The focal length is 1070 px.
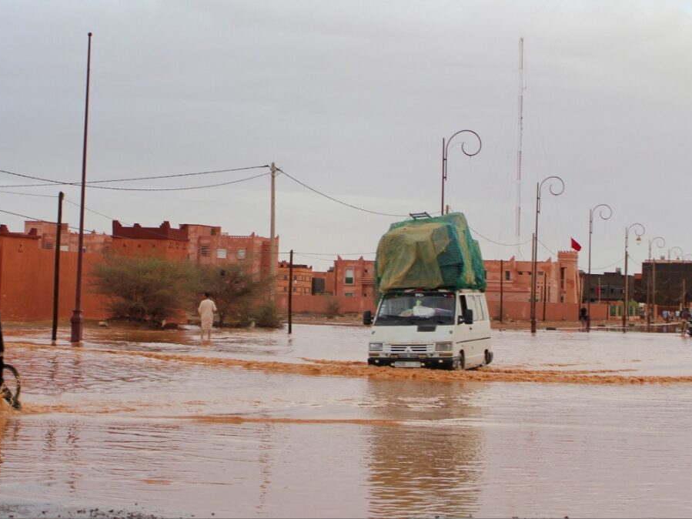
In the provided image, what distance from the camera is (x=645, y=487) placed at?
9.50 m

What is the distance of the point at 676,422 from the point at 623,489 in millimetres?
6456

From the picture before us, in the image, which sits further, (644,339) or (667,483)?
(644,339)

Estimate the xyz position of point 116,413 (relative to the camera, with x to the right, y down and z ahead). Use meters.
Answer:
(-3.24, 2.17, 15.23)

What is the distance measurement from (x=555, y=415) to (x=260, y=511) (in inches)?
352

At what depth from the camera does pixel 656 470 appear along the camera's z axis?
10.5m

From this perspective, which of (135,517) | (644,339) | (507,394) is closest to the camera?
(135,517)

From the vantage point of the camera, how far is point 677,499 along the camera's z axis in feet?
29.3

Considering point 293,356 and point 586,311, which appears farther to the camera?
point 586,311

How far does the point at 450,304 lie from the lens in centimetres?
2476

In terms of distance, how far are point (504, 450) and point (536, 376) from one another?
1307 centimetres

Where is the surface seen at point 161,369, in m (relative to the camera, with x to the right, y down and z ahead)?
(-4.15, 2.47, 24.18)

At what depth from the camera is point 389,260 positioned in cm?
2620

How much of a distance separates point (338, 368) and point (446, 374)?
3127 mm

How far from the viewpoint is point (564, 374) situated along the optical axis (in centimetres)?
2657

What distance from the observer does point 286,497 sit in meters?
8.75

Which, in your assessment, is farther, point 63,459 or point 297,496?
point 63,459

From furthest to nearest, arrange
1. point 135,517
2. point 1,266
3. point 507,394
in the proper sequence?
point 1,266 > point 507,394 > point 135,517

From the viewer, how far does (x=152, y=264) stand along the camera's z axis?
1961 inches

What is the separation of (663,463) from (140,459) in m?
5.35

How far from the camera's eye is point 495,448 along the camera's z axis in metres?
12.1

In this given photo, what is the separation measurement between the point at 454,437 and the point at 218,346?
23.8 m

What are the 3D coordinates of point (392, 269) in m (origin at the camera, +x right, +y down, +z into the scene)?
(1.14, 0.25, 25.92)
